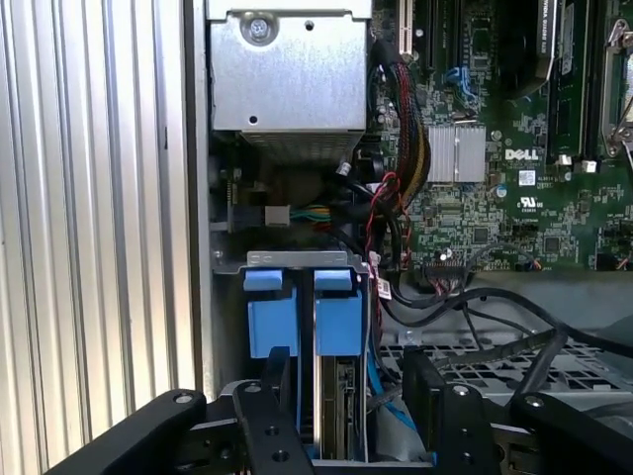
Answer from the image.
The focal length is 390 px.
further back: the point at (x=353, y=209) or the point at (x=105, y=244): the point at (x=105, y=244)
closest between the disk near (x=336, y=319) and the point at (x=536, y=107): the disk near (x=336, y=319)
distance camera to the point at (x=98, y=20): 31.2 centimetres
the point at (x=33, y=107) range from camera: 31.6 centimetres
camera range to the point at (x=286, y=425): 9.4 centimetres
